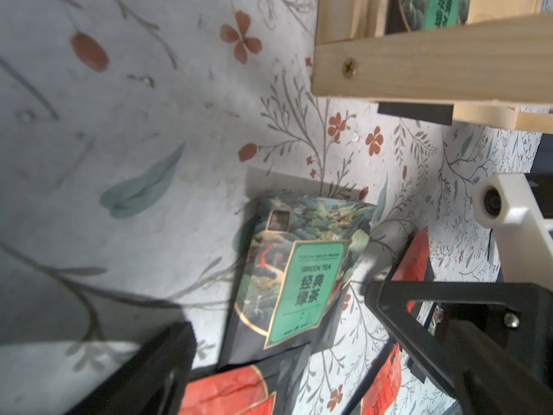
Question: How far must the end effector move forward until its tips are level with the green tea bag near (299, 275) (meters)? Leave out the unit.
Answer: 0.03

